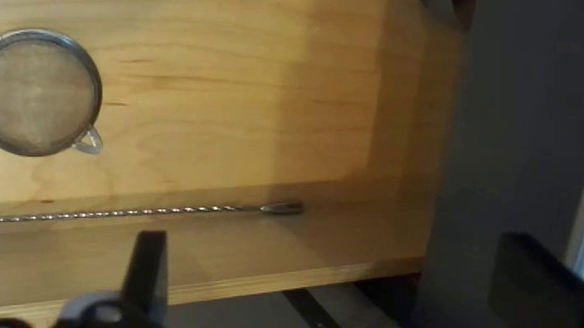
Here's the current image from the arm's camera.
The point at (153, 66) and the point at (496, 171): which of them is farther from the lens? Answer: the point at (153, 66)
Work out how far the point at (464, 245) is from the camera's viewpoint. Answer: 0.338 m
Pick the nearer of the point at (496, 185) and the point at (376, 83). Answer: the point at (496, 185)
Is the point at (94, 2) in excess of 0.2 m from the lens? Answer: yes
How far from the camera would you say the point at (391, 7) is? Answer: 0.435 m
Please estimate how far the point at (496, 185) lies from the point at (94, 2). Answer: 0.239 m
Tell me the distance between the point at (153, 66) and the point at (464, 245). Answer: 0.208 m
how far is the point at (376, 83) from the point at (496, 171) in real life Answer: 0.156 m
